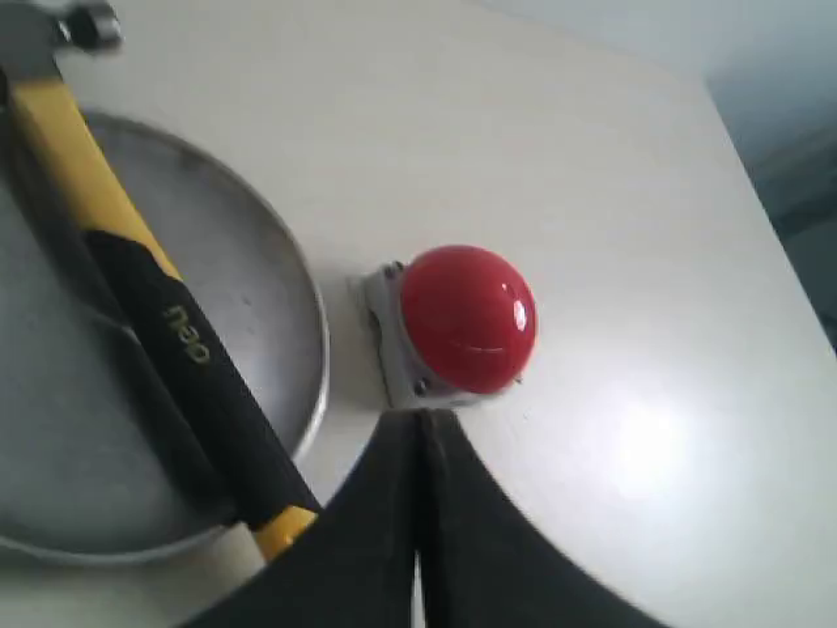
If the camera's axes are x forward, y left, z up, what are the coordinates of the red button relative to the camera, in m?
(0.353, -0.028, -0.011)
